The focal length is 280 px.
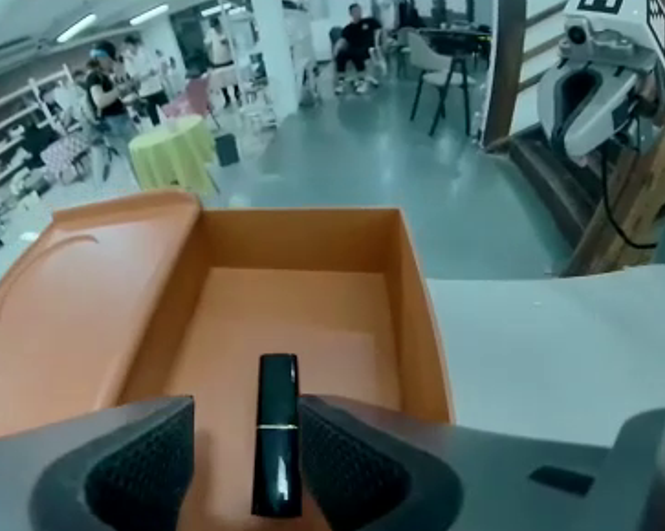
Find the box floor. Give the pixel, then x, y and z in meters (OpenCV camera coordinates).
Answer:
(288, 301), at (-0.029, 0.024, 0.185)

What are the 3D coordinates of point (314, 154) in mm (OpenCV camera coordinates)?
(-128, -960, 2322)

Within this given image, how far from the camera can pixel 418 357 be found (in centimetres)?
12.8

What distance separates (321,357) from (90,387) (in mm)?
119

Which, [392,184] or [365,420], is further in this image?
[392,184]

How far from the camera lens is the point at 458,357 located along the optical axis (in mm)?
163

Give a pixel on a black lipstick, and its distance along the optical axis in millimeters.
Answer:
(277, 427), 110 millimeters

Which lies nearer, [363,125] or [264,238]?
[264,238]

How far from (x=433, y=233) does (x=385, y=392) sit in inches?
60.45

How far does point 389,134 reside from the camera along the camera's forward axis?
2476mm

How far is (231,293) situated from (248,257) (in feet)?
0.097

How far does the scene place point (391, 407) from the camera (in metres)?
0.140

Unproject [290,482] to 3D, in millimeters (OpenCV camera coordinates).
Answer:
(-12, 89, 97)

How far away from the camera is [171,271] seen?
12.6cm

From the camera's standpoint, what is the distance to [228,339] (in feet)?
0.526

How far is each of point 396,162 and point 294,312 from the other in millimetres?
2172

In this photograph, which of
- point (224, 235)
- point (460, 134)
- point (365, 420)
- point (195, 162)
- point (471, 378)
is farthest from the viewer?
point (460, 134)

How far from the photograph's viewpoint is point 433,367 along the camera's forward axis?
109 mm

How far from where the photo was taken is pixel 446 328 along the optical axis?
0.177m
